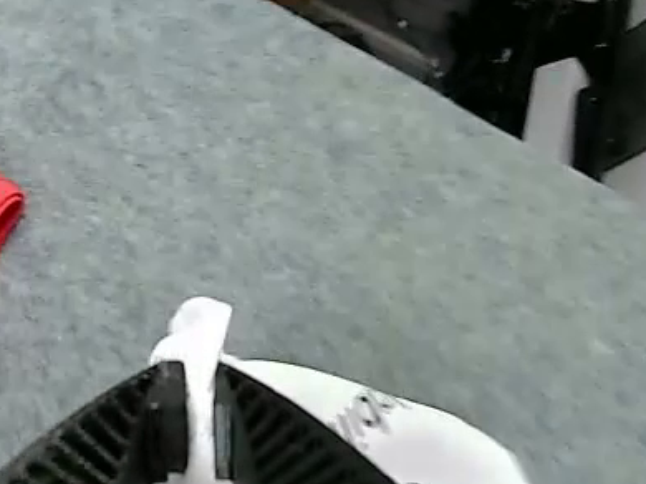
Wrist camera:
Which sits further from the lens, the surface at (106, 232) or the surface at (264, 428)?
The surface at (106, 232).

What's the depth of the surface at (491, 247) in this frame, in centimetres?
44.0 cm.

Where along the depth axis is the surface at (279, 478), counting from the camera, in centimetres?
10.1 cm.

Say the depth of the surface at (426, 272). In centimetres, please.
41.9 cm.

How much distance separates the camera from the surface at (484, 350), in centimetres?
41.4 cm.

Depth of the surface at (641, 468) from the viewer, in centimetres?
42.1 cm.

